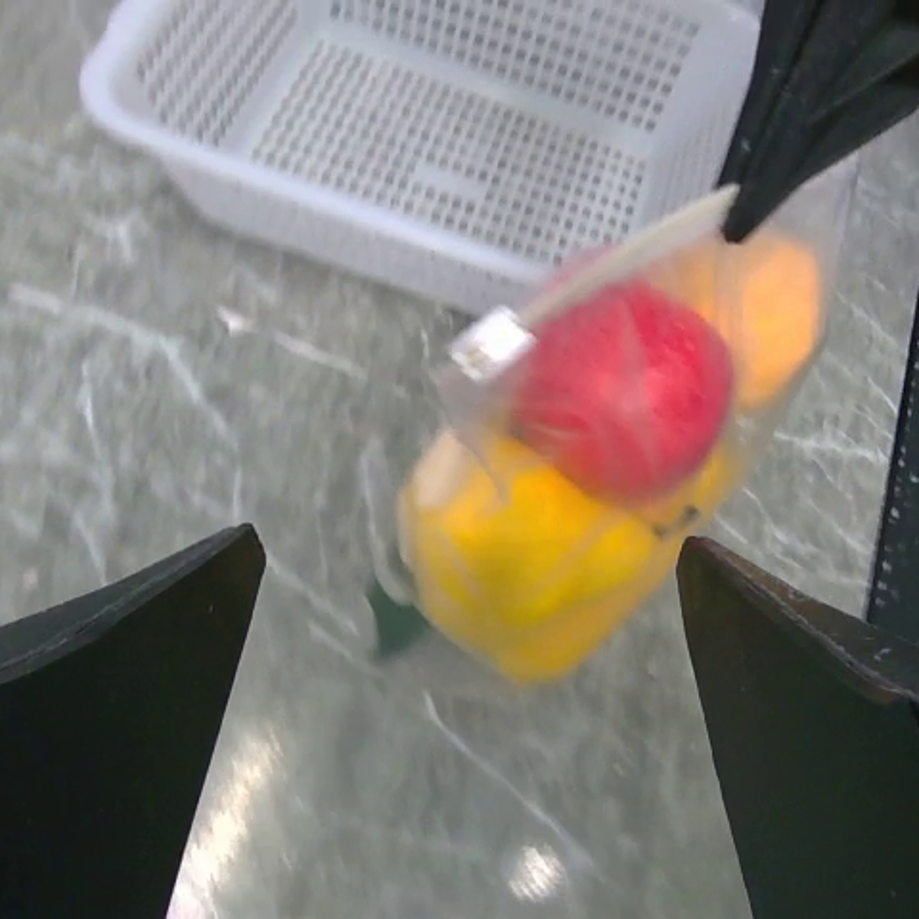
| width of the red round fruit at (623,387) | 0.07 meters |
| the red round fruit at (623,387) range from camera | 0.24 meters |
